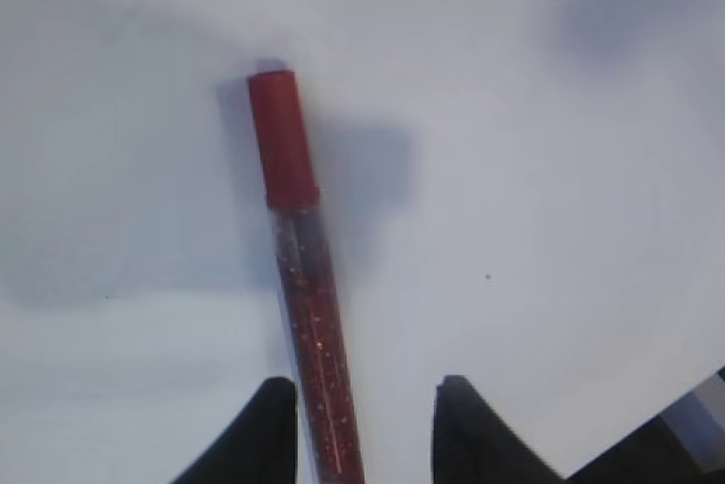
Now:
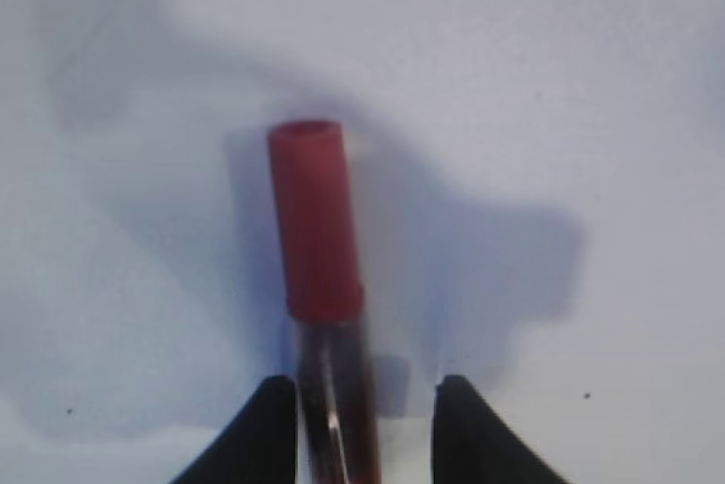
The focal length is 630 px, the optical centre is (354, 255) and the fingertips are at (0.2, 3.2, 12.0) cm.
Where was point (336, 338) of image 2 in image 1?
[300, 222]
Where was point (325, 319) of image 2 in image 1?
[293, 208]
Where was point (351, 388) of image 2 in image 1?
[314, 259]
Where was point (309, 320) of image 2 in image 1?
[282, 209]
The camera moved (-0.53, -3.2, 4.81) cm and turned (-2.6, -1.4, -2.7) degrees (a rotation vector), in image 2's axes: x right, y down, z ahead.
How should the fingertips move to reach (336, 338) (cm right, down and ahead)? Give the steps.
Match in image 1: (300, 222)
Lens distortion: small
Corrected for the turn = (300, 222) rotated by (2.6, 1.4, 2.7) degrees = (318, 191)
Shift in y = 191 - 338 = -147 px
Pixels from centre = 191 - 255 = -64 px
Depth = (focal length * move down - pixels from centre * move ahead) / shift = (630 * (-3.2) - (-64) * 4.81) / (-147) = (-2016 - (-307.84)) / (-147) = -1708.16 / (-147) = 11.6 cm
Right of the camera = (x - centre x) * depth / focal length = (336 - 354) * 11.6 / 630 = -0.3 cm
Down from the camera = (y - centre y) * depth / focal length = (338 - 255) * 11.6 / 630 = 1.5 cm
Offset = (right, down, depth) - fingertips = (-0.3, 1.5, 11.6) - (0.2, 3.2, 12.0) = (-0.5, -1.7, -0.4) cm
Between the fingers? maybe
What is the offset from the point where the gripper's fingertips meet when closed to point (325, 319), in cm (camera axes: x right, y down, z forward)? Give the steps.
Match in image 1: (293, 208)
Lens distortion: small
Corrected for the turn = (293, 208) rotated by (2.6, 1.4, 2.7) degrees = (311, 177)
Shift in y = 177 - 319 = -142 px
Pixels from centre = 177 - 255 = -78 px
Depth = (focal length * move down - pixels from centre * move ahead) / shift = (630 * (-3.2) - (-78) * 4.81) / (-142) = (-2016 - (-375.18)) / (-142) = -1640.82 / (-142) = 11.6 cm
Right of the camera = (x - centre x) * depth / focal length = (325 - 354) * 11.6 / 630 = -0.5 cm
Down from the camera = (y - centre y) * depth / focal length = (319 - 255) * 11.6 / 630 = 1.2 cm
Offset = (right, down, depth) - fingertips = (-0.5, 1.2, 11.6) - (0.2, 3.2, 12.0) = (-0.7, -2.0, -0.4) cm
Between the fingers? no
